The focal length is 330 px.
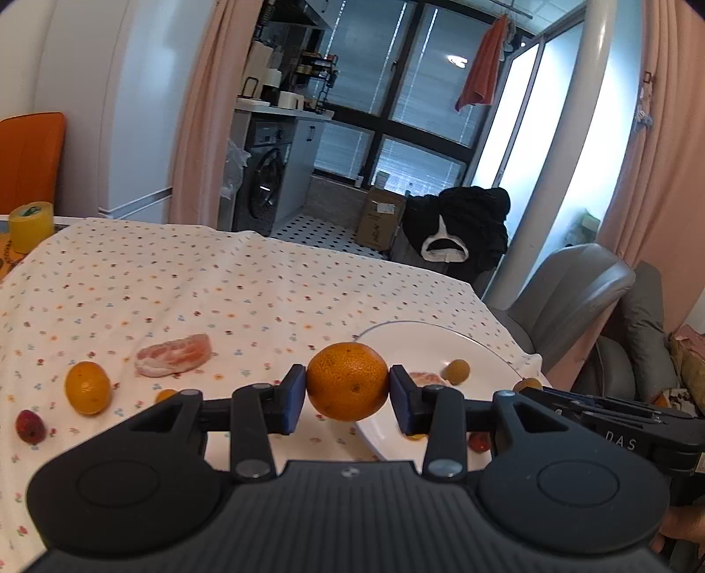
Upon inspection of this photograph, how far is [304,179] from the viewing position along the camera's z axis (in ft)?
8.370

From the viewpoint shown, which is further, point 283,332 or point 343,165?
point 343,165

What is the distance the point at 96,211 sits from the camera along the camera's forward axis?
734 millimetres

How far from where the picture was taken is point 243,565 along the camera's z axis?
0.034 metres

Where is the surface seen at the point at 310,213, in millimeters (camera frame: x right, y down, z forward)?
(-345, -720, 2836)

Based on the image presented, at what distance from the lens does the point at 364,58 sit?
2.272m

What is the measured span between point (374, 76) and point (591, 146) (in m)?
2.026

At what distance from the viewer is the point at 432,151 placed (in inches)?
98.07

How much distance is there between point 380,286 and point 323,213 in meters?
2.459

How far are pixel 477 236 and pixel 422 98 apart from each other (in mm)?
1828

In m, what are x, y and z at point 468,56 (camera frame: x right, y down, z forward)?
(0.978, -1.962, 2.046)

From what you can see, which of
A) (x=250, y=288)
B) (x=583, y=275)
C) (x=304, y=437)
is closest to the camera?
(x=304, y=437)

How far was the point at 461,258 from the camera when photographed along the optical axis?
118.0cm

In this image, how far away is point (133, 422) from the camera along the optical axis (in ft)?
0.228

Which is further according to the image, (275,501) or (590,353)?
(590,353)

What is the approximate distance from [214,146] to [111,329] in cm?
104.5

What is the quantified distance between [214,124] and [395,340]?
3.605ft

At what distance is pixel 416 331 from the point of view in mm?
339

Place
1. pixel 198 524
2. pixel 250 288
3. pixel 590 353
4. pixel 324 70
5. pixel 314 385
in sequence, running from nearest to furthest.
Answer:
pixel 198 524 < pixel 314 385 < pixel 250 288 < pixel 590 353 < pixel 324 70

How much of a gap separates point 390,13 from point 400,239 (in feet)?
7.526

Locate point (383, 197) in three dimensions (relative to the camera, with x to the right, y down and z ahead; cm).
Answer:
(25.7, -75.5, 245.8)

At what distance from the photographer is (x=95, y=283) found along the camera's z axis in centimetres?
29.3

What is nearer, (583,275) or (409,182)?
(583,275)
